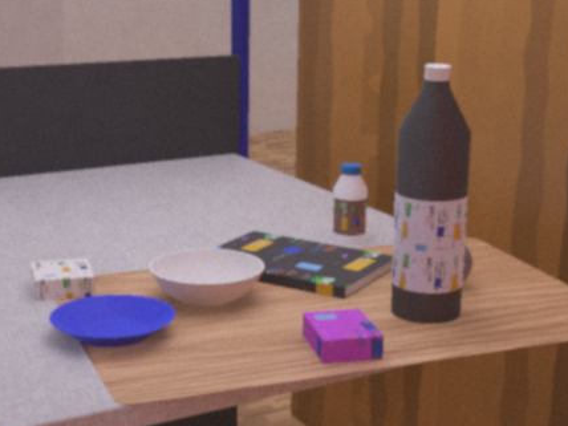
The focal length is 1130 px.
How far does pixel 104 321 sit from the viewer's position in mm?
1357

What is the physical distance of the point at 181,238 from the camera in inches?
67.83

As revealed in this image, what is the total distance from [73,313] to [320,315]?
0.30 meters

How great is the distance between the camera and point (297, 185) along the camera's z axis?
2069mm

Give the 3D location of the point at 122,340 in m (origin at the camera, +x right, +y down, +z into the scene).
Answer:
(-0.182, 0.144, 1.274)

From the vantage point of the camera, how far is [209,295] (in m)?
1.39

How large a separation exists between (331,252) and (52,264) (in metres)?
0.39

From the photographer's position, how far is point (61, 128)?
2120 mm

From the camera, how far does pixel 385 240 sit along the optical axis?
1.73 m

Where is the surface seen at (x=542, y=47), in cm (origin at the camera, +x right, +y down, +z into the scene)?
(40.1, -25.8, 174.3)

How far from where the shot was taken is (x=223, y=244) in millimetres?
1634

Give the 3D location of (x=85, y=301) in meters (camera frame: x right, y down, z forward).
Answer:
(-0.242, 0.109, 1.377)

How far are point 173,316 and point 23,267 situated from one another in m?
0.34

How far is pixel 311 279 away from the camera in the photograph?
4.881 ft

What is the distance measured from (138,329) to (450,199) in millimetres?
401

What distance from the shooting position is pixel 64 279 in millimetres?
1439
